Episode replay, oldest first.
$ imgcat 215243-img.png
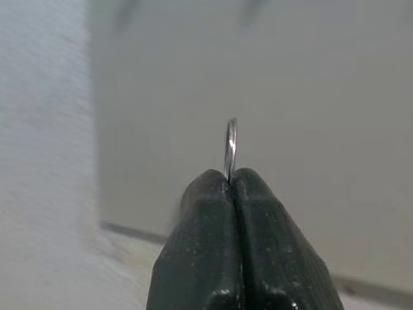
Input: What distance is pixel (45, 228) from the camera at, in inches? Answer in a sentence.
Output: Looking through the camera, pixel (45, 228) is about 7.8 inches away.
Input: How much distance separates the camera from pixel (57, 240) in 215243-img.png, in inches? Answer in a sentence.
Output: Seen from the camera, pixel (57, 240) in 215243-img.png lies at a depth of 7.7 inches.
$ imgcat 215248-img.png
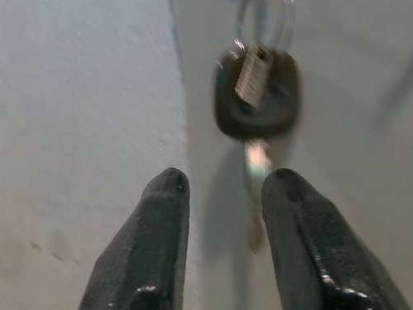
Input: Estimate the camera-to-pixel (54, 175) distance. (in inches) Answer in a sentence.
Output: The depth of pixel (54, 175) is 8.8 inches.
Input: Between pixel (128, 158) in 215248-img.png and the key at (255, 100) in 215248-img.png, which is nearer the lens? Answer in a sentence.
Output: Looking at the key at (255, 100) in 215248-img.png and pixel (128, 158) in 215248-img.png, the camera sits closer to the key at (255, 100) in 215248-img.png.
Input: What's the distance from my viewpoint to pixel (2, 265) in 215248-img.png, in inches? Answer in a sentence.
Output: Seen from the camera, pixel (2, 265) in 215248-img.png lies at a depth of 11.5 inches.
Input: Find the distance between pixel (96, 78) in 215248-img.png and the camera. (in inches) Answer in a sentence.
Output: From where the picture was taken, pixel (96, 78) in 215248-img.png is about 7.2 inches away.
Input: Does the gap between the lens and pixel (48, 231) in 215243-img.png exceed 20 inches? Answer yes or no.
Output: no
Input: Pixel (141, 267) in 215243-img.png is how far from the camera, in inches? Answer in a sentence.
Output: The camera is separated from pixel (141, 267) in 215243-img.png by 7.0 inches.
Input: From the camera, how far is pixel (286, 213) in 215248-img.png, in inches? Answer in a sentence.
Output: Pixel (286, 213) in 215248-img.png has a depth from the camera of 3.1 inches.
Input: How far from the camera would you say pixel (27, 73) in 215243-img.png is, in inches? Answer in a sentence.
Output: Along the camera's viewing axis, pixel (27, 73) in 215243-img.png is 6.9 inches out.
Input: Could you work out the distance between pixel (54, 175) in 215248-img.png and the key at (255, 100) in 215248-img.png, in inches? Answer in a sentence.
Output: Between pixel (54, 175) in 215248-img.png and the key at (255, 100) in 215248-img.png, the distance is 6.3 inches.
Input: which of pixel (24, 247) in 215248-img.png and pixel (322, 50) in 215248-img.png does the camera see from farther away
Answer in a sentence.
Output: Of pixel (24, 247) in 215248-img.png and pixel (322, 50) in 215248-img.png, the camera is farther from pixel (24, 247) in 215248-img.png.
